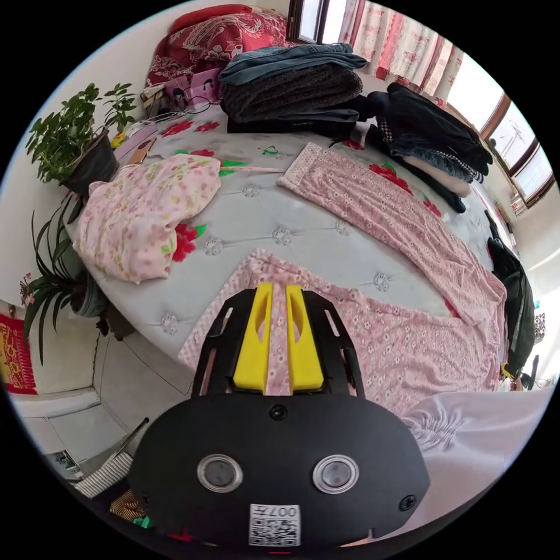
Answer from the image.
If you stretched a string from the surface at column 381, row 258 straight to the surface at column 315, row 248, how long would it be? The 3D distance between the surface at column 381, row 258 and the surface at column 315, row 248 comes to 5.8 in.
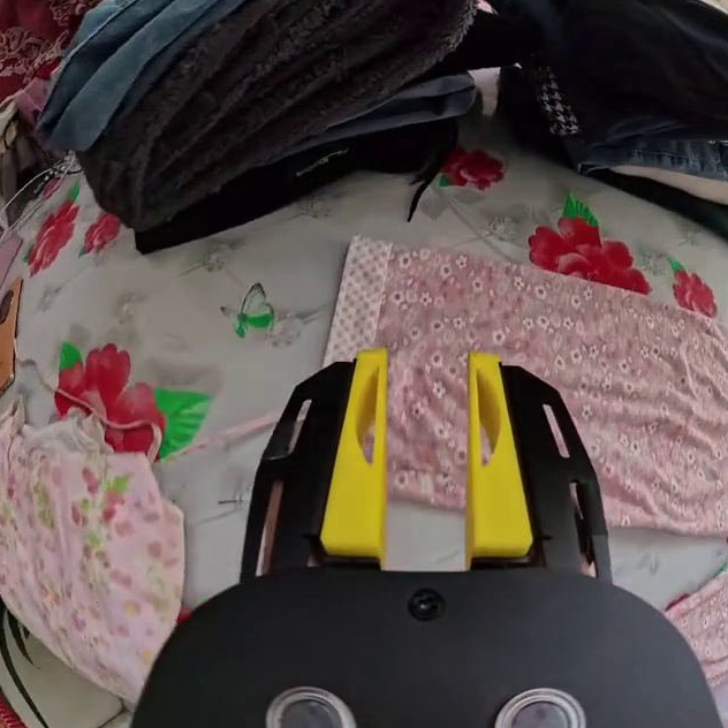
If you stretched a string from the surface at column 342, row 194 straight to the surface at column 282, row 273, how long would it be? The 3D distance between the surface at column 342, row 194 and the surface at column 282, row 273 comes to 4.8 in.
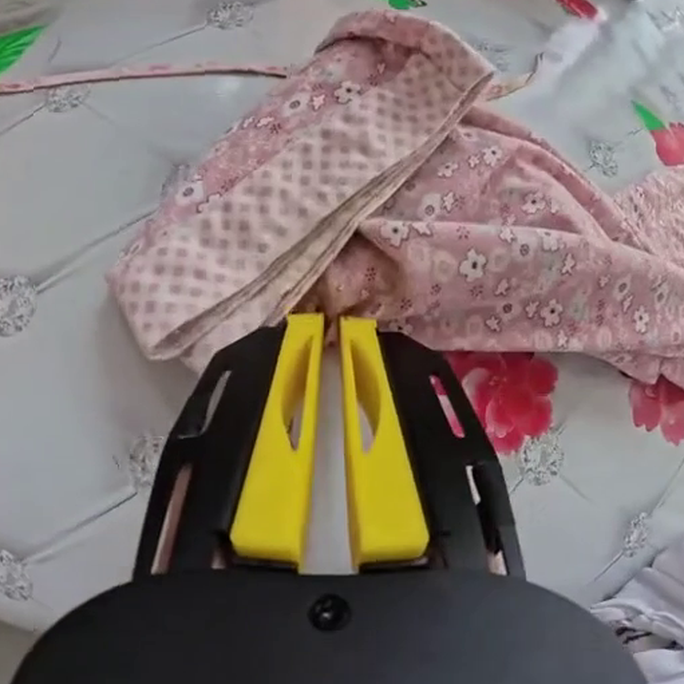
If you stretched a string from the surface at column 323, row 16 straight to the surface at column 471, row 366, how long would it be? The 3D distance between the surface at column 323, row 16 and the surface at column 471, row 366 comes to 11.2 in.
